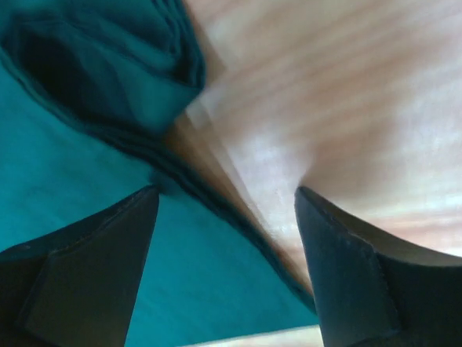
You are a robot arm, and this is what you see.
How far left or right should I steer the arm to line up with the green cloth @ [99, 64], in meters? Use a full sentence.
Relative to the jaws, the side-to-side position of the green cloth @ [99, 64] is 0.064 m left.

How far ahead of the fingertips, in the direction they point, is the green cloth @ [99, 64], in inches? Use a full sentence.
The gripper's remaining advance to be level with the green cloth @ [99, 64] is 2.0 in.

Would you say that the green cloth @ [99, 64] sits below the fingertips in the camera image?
No.

